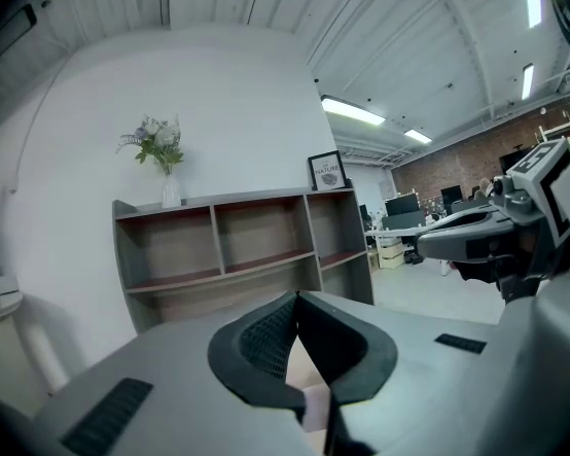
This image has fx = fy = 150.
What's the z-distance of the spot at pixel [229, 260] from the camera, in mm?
563
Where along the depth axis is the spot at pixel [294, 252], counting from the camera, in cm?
59.7
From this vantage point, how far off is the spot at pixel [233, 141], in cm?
58.9
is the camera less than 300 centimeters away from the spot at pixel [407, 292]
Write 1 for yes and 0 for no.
1
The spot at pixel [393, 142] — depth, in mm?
3303
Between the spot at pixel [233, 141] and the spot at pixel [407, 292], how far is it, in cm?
242.5
